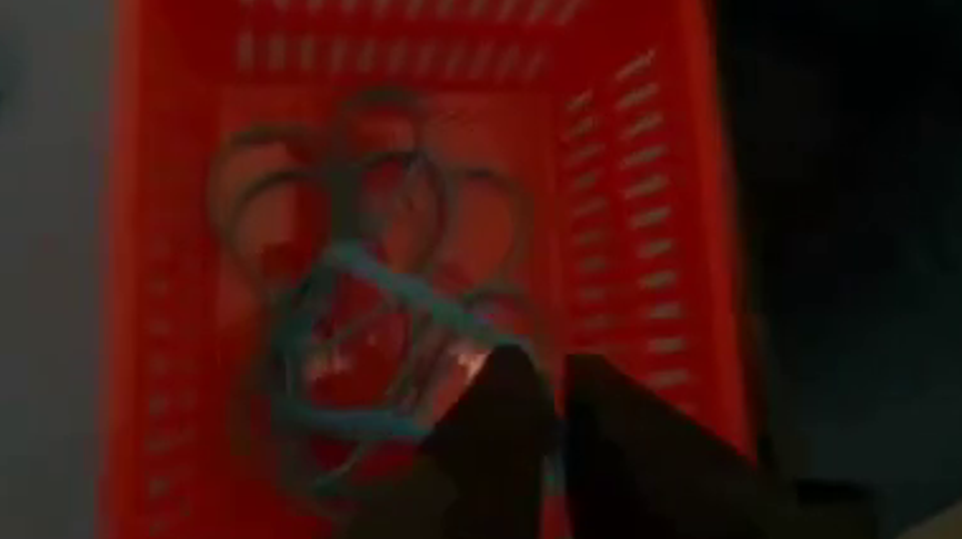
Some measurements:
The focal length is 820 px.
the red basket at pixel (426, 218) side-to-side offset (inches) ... left: 0.9
